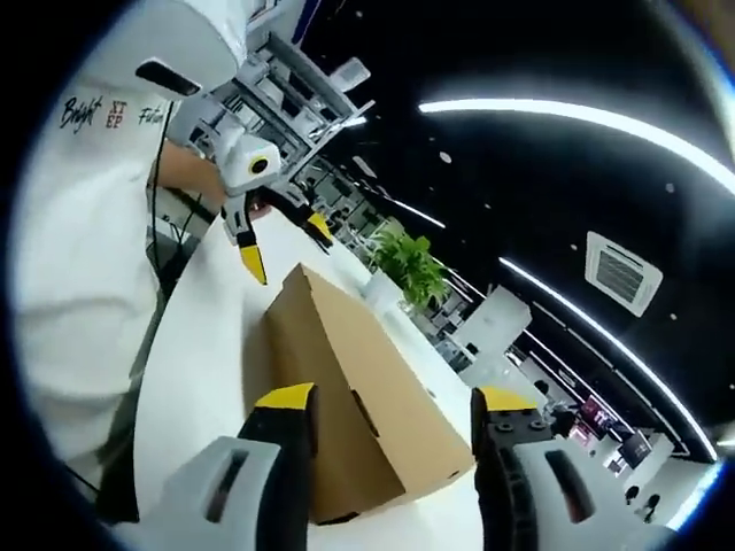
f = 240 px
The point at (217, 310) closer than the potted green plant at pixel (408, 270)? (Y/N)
Y.
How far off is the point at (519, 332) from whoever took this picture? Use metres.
4.826m.
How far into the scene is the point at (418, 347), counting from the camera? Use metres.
0.957m.
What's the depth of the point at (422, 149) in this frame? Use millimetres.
3512mm.
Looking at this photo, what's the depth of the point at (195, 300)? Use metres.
0.210m.
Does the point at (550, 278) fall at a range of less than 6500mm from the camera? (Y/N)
Y.
